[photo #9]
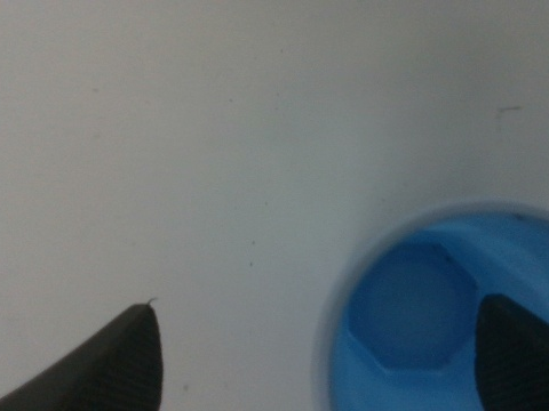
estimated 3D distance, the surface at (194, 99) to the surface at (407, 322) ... 0.11 m.
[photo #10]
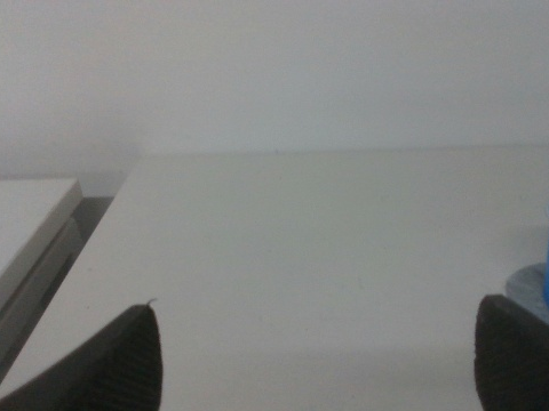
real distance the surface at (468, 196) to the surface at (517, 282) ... 0.15 m.
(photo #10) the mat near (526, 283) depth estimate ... 0.39 m.
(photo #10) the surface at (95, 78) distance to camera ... 0.60 m.
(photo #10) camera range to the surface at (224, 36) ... 0.57 m.
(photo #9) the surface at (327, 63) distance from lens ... 0.18 m.
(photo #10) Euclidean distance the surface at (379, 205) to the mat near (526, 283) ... 0.16 m.
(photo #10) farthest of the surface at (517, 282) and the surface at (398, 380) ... The surface at (517, 282).
